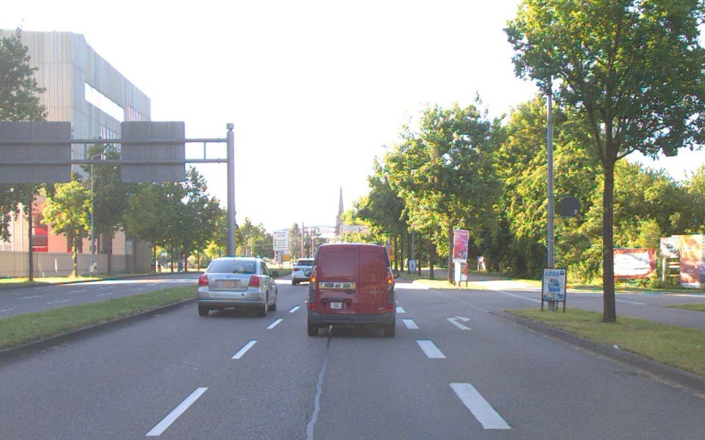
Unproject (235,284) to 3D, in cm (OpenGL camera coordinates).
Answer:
(-284, -149, -2214)

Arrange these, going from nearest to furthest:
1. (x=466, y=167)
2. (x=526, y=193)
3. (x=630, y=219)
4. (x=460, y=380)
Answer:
(x=460, y=380)
(x=466, y=167)
(x=630, y=219)
(x=526, y=193)

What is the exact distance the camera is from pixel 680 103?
19.5 meters

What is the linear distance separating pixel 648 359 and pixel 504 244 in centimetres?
5267

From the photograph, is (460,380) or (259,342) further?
(259,342)

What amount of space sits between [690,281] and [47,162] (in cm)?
3278

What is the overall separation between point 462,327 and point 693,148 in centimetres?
627

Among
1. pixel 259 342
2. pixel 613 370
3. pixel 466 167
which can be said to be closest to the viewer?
pixel 613 370

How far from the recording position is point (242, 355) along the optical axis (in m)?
14.3

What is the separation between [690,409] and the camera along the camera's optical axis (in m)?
9.43

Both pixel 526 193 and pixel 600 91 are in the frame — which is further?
pixel 526 193

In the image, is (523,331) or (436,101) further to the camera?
(436,101)

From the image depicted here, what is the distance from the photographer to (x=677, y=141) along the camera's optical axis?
62.8 ft

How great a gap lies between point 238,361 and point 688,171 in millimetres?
41719

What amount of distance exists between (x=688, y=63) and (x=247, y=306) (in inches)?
445

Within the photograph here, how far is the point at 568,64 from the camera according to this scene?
62.4 feet

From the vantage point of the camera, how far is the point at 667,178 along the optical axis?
180ft

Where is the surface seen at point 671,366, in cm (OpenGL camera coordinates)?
(431, -190, -1217)

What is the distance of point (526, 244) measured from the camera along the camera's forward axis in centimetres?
6064

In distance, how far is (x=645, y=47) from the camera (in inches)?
726

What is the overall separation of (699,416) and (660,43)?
1031 centimetres

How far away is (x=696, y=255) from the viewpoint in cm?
4442

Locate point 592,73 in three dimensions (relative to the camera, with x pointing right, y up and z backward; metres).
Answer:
(5.02, 2.92, -19.03)
